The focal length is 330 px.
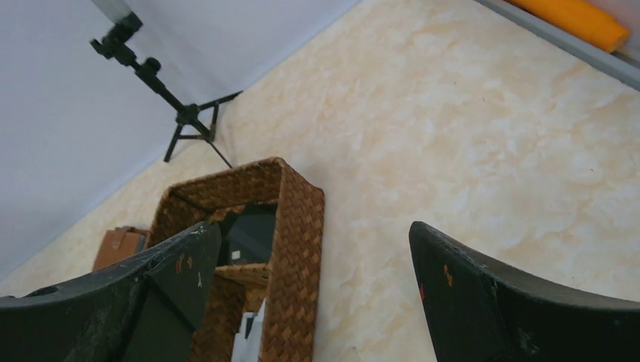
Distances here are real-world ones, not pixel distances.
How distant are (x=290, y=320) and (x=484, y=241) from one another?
6.91 inches

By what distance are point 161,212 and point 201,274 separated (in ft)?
0.990

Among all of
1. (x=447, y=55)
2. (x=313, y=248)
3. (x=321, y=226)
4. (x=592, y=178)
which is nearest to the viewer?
(x=592, y=178)

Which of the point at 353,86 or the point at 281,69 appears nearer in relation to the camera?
the point at 353,86

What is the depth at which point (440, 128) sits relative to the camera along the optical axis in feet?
1.125

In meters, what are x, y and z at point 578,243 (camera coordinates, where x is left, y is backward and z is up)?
(-0.191, -0.239, -0.045)

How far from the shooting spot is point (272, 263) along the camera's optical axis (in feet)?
0.882

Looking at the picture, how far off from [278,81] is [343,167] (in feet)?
0.771

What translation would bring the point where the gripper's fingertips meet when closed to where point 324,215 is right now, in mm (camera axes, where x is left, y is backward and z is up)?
(-9, -215, -15)

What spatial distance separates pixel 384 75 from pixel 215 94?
0.322 meters

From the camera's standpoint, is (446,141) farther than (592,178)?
Yes

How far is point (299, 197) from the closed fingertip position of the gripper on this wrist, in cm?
17.5

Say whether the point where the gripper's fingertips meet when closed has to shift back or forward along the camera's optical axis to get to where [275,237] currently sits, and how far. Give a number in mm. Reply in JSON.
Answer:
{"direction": "forward", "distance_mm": 131}

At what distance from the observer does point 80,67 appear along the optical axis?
487 mm

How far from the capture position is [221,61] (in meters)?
0.551

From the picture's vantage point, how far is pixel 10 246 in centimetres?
68.2

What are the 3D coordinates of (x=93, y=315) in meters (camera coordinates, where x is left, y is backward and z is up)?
(0.047, -0.066, -0.027)

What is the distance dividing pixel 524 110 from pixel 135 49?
0.528m

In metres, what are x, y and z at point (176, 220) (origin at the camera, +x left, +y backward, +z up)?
(0.180, -0.406, -0.047)

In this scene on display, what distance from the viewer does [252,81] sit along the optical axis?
0.576 meters

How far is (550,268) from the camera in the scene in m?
0.241

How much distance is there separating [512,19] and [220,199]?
1.341ft

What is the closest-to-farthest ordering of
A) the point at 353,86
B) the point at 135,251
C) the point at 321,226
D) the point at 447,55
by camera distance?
the point at 321,226 → the point at 447,55 → the point at 353,86 → the point at 135,251

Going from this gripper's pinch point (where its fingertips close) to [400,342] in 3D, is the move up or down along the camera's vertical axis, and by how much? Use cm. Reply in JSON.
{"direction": "down", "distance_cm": 11.0}

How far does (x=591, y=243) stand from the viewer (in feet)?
0.772

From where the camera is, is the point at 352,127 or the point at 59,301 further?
the point at 352,127

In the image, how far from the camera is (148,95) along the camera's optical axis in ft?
1.810
